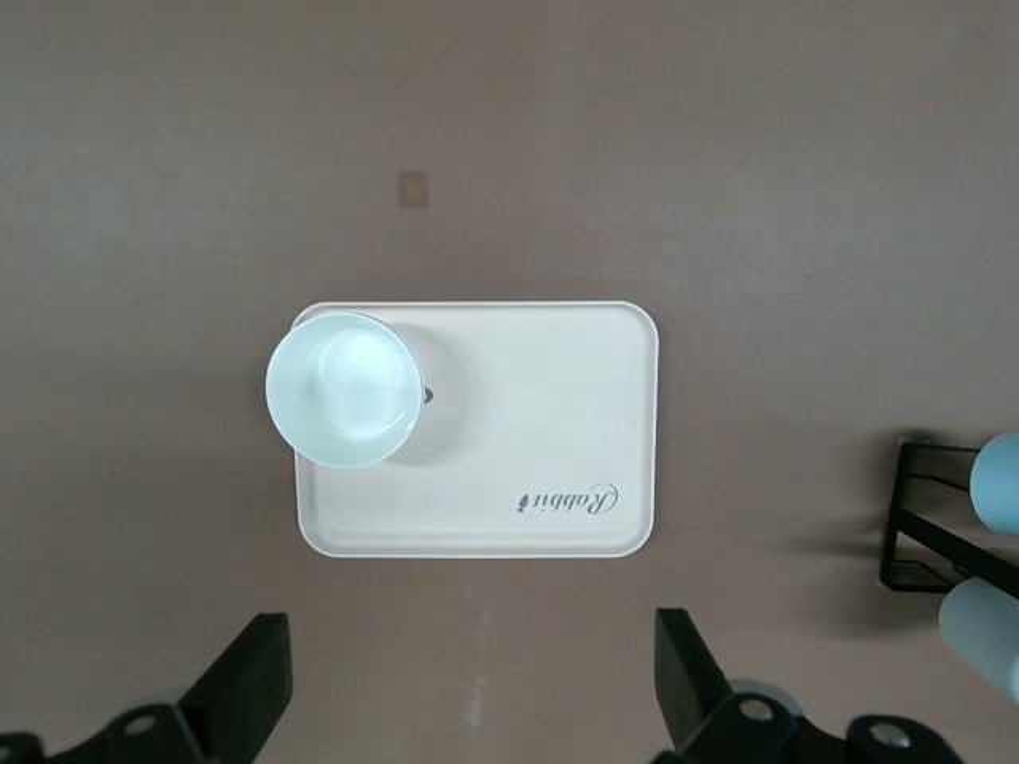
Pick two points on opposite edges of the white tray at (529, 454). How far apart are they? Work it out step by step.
Real span ≈ 21.9 cm
Opposite edges: (476, 303), (476, 556)
Span in pixels = 556 - 303 = 253 px
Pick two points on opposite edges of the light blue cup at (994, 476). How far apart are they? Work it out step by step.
Real span ≈ 6.8 cm
Opposite edges: (994, 438), (994, 529)
Span in pixels = 529 - 438 = 91 px
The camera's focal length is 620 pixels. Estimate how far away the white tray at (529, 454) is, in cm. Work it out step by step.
Depth = focal length · real span / span in pixels = 620 · 21.9 / 253 = 53.7 cm
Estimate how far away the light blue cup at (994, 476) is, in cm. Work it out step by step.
Depth = focal length · real span / span in pixels = 620 · 6.8 / 91 = 46.3 cm
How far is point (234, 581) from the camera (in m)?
0.547
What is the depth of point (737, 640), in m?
0.551
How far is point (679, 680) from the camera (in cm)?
12.6
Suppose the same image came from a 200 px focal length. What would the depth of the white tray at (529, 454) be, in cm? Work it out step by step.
Depth = focal length · real span / span in pixels = 200 · 21.9 / 253 = 17.3 cm
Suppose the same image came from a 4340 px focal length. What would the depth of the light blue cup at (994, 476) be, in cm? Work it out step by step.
Depth = focal length · real span / span in pixels = 4340 · 6.8 / 91 = 324.3 cm
